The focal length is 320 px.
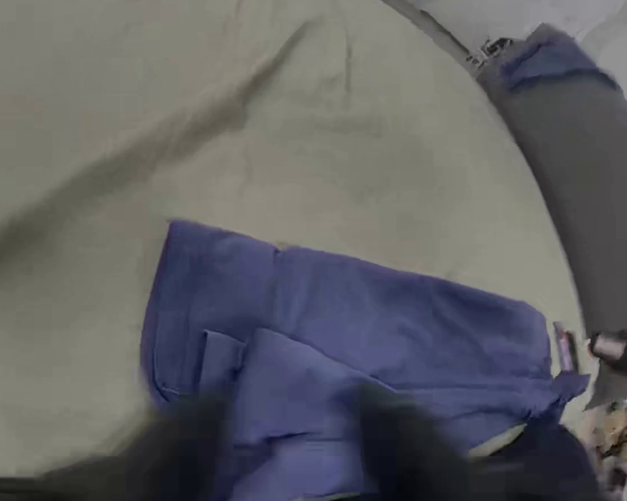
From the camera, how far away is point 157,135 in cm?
21.6

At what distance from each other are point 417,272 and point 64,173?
12.97 inches

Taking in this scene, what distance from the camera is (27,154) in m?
0.15

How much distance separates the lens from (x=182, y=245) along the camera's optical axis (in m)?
0.19

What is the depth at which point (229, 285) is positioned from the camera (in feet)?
0.66

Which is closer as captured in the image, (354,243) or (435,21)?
(354,243)

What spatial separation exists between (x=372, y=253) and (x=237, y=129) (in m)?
0.17

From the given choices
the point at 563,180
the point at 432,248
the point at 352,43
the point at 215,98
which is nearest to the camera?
the point at 215,98

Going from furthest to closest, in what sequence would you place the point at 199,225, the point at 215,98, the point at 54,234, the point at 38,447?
the point at 215,98 → the point at 199,225 → the point at 54,234 → the point at 38,447

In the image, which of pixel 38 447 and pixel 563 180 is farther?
pixel 563 180

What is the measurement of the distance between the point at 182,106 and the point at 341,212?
17.3 cm

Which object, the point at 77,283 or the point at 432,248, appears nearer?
the point at 77,283

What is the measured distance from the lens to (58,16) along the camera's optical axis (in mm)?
198

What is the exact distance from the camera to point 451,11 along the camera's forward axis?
561.7cm

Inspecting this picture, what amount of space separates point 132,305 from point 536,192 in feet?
3.93

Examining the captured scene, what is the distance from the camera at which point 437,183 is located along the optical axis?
458mm

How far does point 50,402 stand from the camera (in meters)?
0.12

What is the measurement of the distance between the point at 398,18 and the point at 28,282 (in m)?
1.35

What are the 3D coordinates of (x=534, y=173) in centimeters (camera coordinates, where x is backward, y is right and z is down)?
(-103.2, 84.8, -28.3)

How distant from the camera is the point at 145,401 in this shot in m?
0.15

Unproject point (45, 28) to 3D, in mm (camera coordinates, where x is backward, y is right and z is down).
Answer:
(-185, -254, -214)

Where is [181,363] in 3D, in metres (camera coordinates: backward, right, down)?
(-0.166, -0.074, 0.065)

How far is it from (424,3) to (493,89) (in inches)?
259.16
